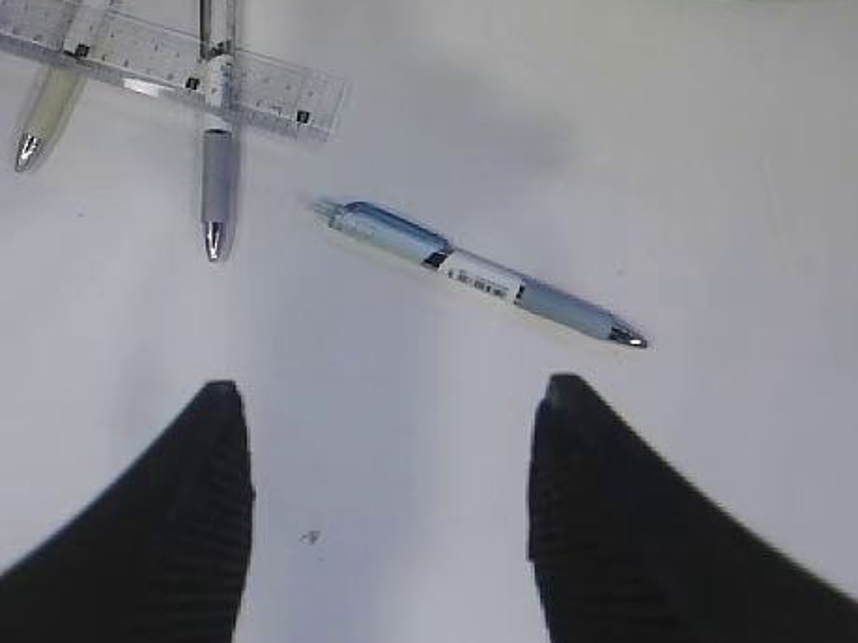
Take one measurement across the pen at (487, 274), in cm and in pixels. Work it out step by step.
Physical size ≈ 14.7 cm
Edge pixels: (318, 202), (648, 343)
Size in pixels = √((648 - 318)² + (343 - 202)²) = 359 px
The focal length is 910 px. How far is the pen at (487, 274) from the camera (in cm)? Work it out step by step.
Distance = focal length × physical size / size in pixels = 910 × 14.7 / 359 = 37.3 cm
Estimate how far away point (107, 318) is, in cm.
38.3
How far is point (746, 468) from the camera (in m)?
0.364
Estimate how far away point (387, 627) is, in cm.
35.6
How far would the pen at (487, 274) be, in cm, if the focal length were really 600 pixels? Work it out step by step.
Distance = focal length × physical size / size in pixels = 600 × 14.7 / 359 = 24.6 cm
